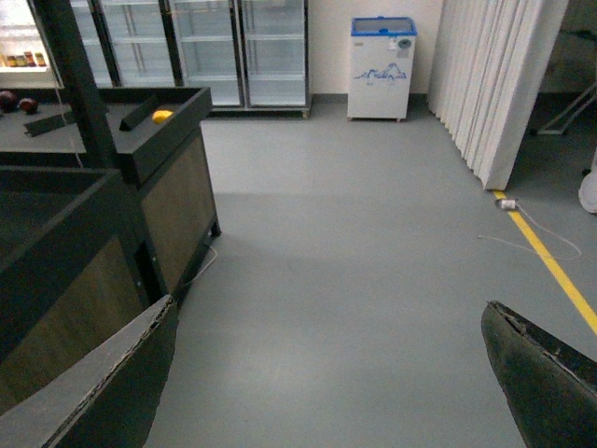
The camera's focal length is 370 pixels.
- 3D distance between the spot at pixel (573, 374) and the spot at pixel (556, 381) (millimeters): 5
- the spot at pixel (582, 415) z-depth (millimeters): 69
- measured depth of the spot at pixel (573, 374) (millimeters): 71
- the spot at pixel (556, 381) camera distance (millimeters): 75
